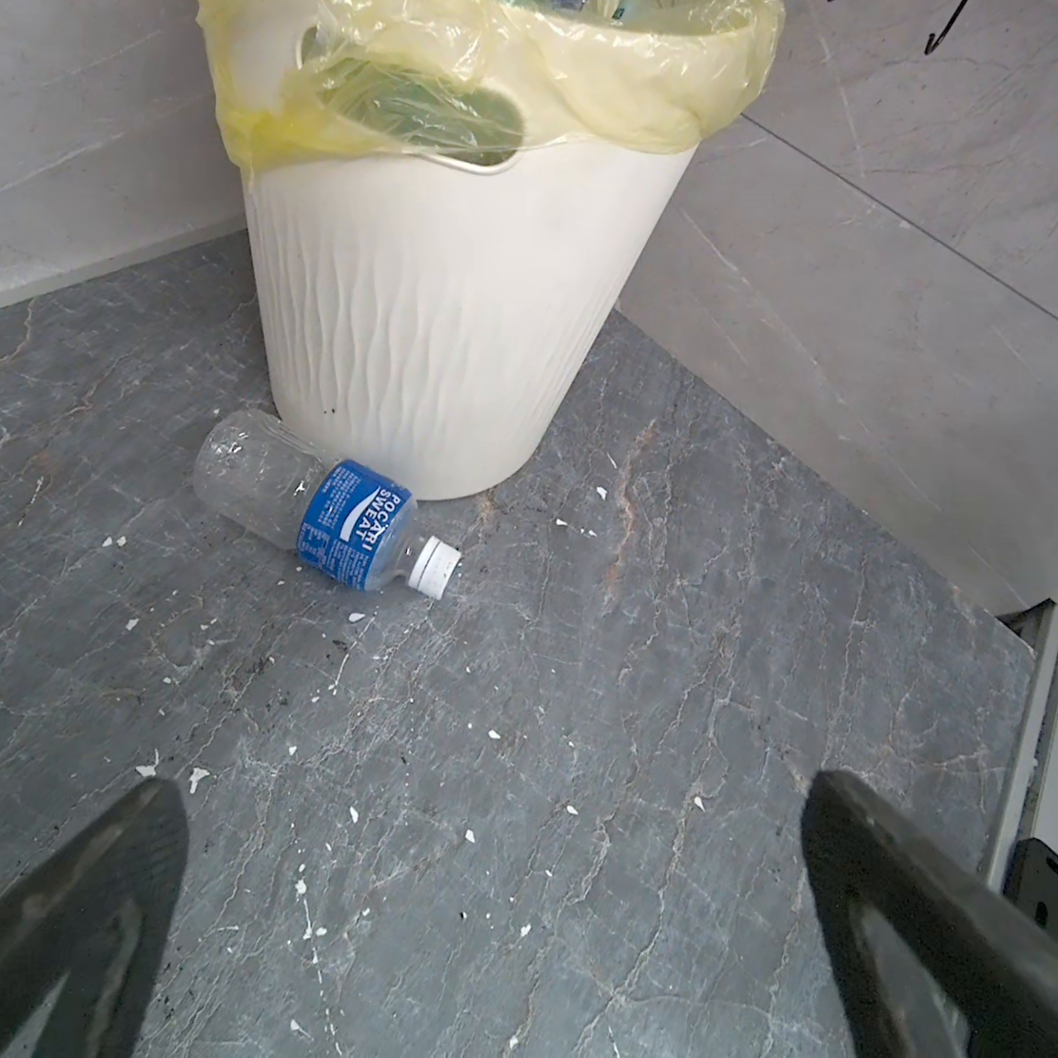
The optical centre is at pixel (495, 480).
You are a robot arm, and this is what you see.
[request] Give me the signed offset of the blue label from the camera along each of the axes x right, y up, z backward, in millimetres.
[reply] [-81, -26, -362]
